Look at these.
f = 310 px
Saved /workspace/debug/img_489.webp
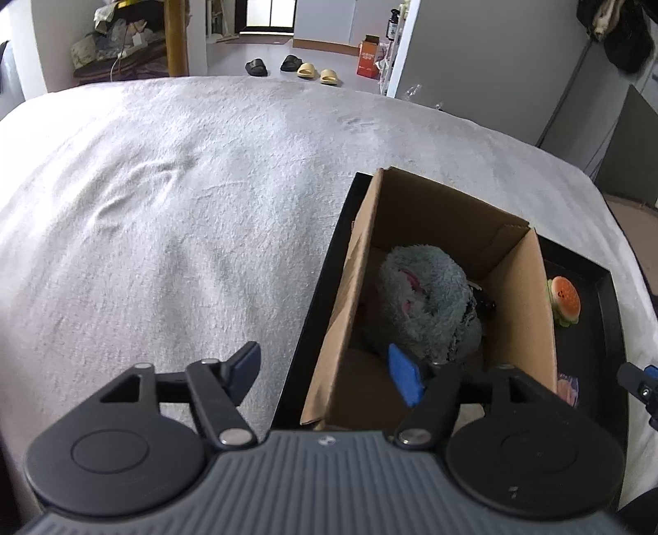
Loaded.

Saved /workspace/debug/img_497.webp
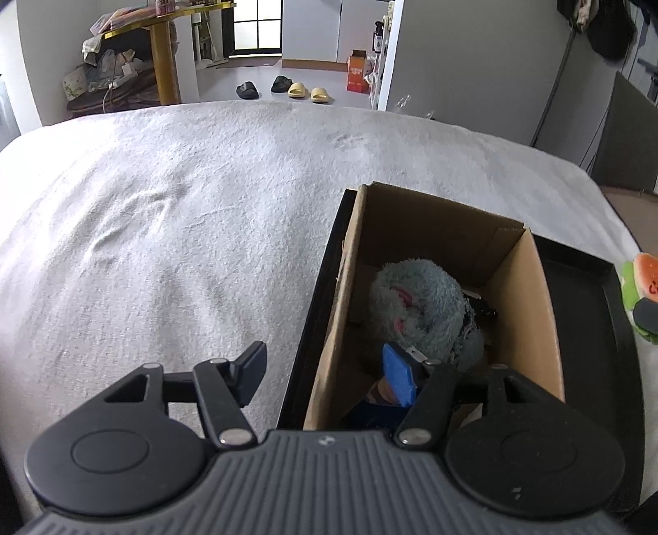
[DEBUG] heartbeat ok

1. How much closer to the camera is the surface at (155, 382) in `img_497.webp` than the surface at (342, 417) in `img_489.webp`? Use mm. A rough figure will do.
118 mm.
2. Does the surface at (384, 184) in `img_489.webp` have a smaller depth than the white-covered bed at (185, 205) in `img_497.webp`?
Yes.
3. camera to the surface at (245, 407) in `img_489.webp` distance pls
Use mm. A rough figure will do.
199 mm.
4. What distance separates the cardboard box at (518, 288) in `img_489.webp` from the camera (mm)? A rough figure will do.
212 mm.
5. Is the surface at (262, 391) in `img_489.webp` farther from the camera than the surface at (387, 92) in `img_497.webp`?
No.
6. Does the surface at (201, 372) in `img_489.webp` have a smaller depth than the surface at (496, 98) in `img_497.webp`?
Yes.
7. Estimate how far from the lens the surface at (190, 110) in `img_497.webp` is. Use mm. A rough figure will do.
532 mm.
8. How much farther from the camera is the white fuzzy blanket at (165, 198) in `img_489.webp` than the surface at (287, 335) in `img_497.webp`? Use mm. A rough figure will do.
75 mm.
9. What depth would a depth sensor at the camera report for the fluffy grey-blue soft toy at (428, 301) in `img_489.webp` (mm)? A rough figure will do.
199 mm.
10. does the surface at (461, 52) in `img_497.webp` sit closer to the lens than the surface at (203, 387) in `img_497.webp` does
No.
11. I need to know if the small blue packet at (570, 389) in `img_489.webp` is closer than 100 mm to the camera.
No.
